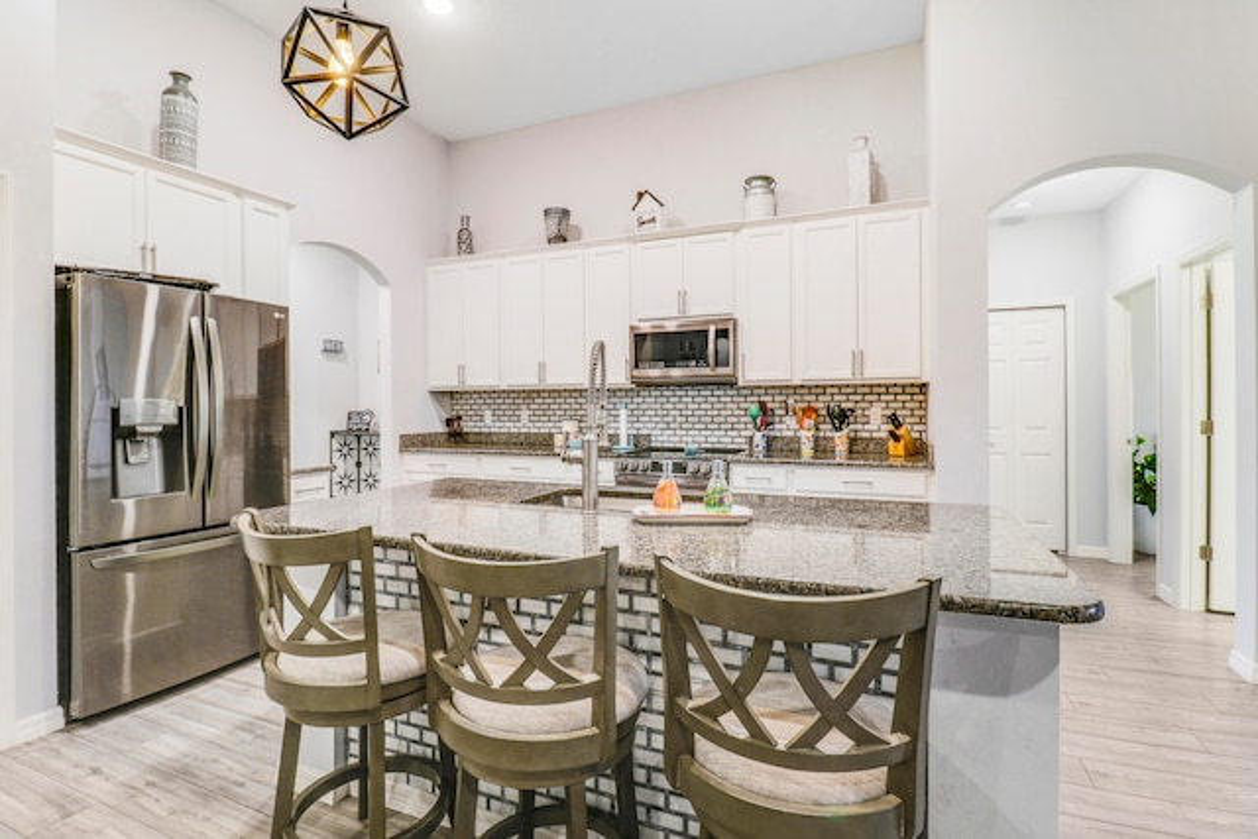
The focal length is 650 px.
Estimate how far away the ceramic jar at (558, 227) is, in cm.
487.1
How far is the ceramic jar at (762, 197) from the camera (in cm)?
420.7
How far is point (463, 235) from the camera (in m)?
5.242
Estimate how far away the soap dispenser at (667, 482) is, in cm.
185.2
